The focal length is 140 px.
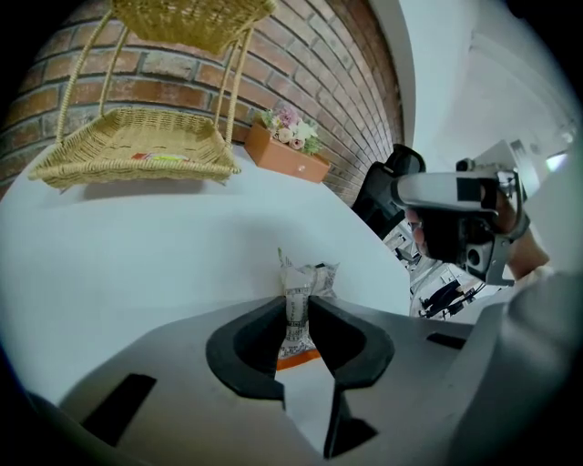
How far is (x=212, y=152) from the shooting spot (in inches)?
6.73

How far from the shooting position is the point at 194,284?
9.0 cm

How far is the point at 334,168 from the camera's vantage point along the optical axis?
77.9cm

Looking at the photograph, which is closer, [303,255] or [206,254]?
[206,254]

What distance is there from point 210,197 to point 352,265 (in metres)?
0.239

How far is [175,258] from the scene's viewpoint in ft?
0.305

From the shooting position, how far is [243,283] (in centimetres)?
11.3

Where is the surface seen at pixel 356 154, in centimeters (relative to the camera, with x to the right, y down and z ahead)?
(41.4, -50.9, 78.9)

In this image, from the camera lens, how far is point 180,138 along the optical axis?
18.2cm

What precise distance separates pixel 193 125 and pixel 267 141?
0.170 meters

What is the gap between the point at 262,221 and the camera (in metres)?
0.183

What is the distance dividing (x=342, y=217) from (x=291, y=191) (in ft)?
0.500

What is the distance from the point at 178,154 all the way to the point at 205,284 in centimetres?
19.8

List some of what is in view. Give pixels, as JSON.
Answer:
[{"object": "table", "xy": [138, 247]}]

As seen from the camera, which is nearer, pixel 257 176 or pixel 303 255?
pixel 303 255

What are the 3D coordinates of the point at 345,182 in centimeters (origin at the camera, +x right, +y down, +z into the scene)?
(41.3, -38.9, 101.8)

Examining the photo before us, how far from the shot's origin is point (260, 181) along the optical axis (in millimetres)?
260
